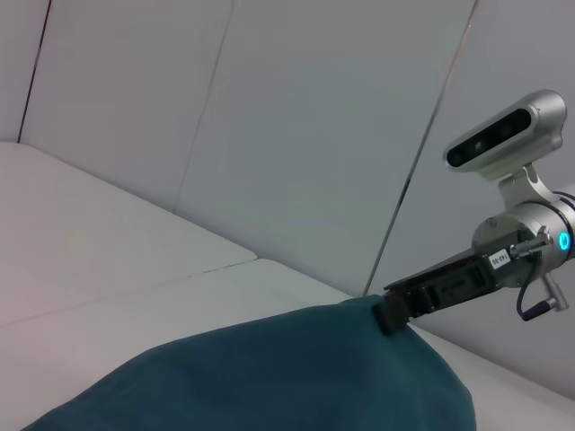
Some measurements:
**Q: distance between the point at column 187, row 285 and the point at column 13, row 38?
a. 108 cm b. 66 cm**
b

**Can you tell how far the point at column 187, row 285 is from the camera?
a. 139 cm b. 69 cm c. 282 cm**
b

**What depth would a depth sensor at the camera report for the point at column 59, row 74?
a. 308 cm b. 182 cm c. 108 cm d. 520 cm**
c

**Please report the distance between the lens and the point at column 13, row 38.
a. 103 cm b. 58 cm**
a

**What's the distance from my viewpoint to the point at column 299, row 109?
a. 649 cm b. 174 cm c. 336 cm d. 90 cm**
d

**Which sits closer to the camera, the point at column 403, row 197 or the point at column 186, row 103, in this frame?
a. the point at column 186, row 103 b. the point at column 403, row 197**
b

**What's the range from the camera to the point at column 129, row 278?
a. 132 cm b. 65 cm c. 267 cm**
b

